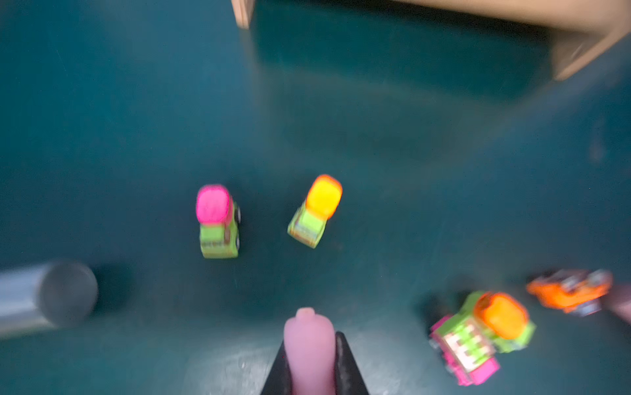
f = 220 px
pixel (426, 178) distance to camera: 23.1 cm
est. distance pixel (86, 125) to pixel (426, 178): 34.7 cm
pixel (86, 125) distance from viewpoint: 21.8 cm
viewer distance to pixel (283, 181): 22.0 cm
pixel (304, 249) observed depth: 20.7 cm
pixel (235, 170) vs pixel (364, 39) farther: Pixel (364, 39)
